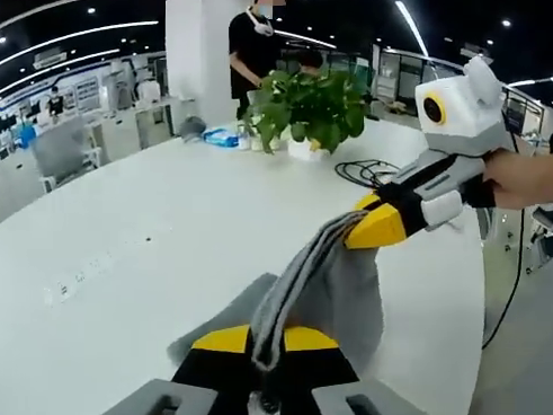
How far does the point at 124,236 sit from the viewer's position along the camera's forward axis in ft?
1.34

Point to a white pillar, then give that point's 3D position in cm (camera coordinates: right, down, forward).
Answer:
[196, 55], at (-106.4, -204.7, 261.3)

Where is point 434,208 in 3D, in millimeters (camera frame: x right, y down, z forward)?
(113, -1, 144)

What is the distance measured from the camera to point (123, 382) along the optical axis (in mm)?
179

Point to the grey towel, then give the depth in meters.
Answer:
[311,281], 0.152 meters

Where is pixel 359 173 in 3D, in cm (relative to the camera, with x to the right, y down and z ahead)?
(25.0, -10.5, 68.4)

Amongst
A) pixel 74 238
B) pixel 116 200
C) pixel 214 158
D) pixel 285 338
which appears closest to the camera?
pixel 285 338

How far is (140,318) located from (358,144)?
958 mm

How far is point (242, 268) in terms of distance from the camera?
14.09 inches

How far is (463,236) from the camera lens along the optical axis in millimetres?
435

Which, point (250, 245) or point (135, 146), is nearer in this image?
point (250, 245)

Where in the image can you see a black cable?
(367,171)

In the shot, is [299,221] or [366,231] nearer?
[366,231]

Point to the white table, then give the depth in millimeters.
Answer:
[114, 281], 312 millimeters

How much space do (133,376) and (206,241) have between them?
26.1cm

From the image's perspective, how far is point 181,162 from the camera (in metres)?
0.73

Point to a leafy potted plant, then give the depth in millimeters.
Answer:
(305, 108), 610 millimeters

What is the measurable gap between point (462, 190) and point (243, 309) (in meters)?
0.27

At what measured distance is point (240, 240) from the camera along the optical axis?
41.6 cm

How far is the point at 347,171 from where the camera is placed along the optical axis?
68.2cm

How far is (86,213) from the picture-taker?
0.47 m

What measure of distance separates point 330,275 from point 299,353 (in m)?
0.10
